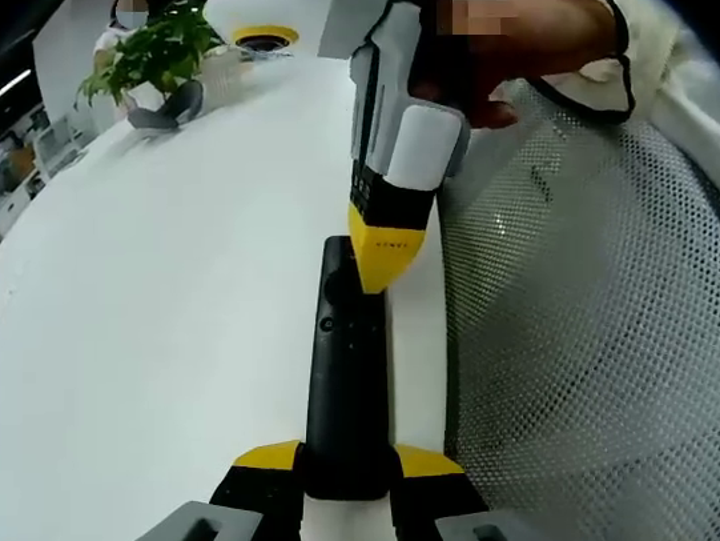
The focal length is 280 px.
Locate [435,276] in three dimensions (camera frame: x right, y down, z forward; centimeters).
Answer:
(5.0, 0.3, 18.0)

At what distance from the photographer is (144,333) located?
0.15 metres

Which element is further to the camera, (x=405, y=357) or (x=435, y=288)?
(x=435, y=288)

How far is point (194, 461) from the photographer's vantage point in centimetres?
10.3

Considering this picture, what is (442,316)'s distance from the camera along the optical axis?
162mm

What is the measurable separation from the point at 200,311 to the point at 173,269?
0.05 m

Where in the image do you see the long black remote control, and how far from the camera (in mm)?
(345, 388), 117 mm

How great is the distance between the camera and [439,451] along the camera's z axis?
0.11m

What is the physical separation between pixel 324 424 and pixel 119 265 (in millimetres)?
237

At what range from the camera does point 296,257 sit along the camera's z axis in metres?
0.19

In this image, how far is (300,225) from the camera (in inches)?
8.45

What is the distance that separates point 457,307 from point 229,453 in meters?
0.16

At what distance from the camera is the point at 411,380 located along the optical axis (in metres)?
0.14

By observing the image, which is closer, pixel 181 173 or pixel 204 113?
pixel 181 173

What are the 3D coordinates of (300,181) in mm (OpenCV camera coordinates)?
(-56, -85, 255)

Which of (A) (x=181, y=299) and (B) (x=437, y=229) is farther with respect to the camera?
(B) (x=437, y=229)

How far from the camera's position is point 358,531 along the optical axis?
8.8 centimetres

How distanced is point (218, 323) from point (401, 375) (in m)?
0.11
